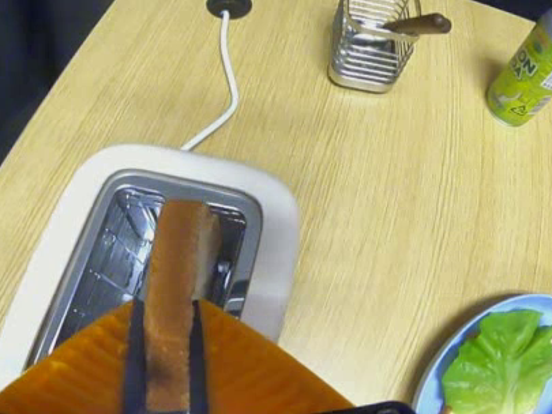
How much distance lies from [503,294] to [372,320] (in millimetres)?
140

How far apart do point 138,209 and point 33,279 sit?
0.078 metres

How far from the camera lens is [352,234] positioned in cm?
40.5

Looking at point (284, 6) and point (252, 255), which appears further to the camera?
point (284, 6)

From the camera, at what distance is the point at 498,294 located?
39.2 cm

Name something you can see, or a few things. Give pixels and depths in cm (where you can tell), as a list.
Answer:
- metal bottle (544,61): 36.6 cm
- brown-handled utensil (416,23): 32.9 cm
- leafy greens (503,373)
- round port (226,4): 50.0 cm
- desk (376,204): 41.9 cm
- white cord (233,91)

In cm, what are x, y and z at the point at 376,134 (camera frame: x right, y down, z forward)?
(10.6, -8.1, 45.0)

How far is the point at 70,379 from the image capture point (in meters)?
0.095

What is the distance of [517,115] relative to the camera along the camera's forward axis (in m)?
0.448

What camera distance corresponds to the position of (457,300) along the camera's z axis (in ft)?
1.273

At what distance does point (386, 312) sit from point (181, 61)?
365mm

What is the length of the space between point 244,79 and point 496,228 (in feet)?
1.063

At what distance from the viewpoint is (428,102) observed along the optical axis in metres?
0.471

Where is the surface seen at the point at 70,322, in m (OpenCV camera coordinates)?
(-0.100, 0.072, 0.207)

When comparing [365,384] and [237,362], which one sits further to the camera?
[365,384]

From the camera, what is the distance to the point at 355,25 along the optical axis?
1.245ft

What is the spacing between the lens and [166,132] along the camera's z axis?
428 mm

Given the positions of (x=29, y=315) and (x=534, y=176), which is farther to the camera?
(x=534, y=176)
